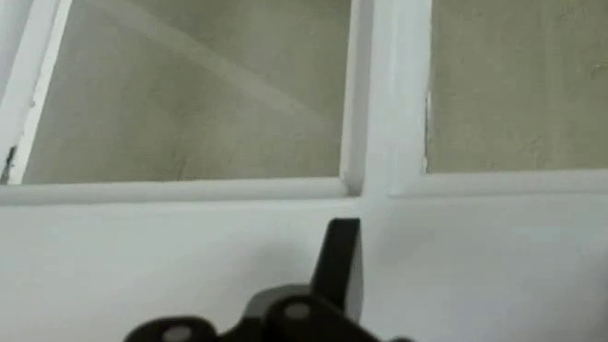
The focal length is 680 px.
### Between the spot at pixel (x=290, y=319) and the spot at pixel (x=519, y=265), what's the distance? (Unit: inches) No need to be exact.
Roughly 3 in.

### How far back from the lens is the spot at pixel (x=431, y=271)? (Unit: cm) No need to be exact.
About 18 cm from the camera.

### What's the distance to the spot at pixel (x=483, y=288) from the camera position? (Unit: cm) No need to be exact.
17 cm from the camera.

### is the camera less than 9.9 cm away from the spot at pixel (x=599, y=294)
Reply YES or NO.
NO

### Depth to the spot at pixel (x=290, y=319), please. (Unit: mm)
The depth is 115 mm.

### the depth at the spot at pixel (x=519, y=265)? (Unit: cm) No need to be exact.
It's roughly 17 cm from the lens.

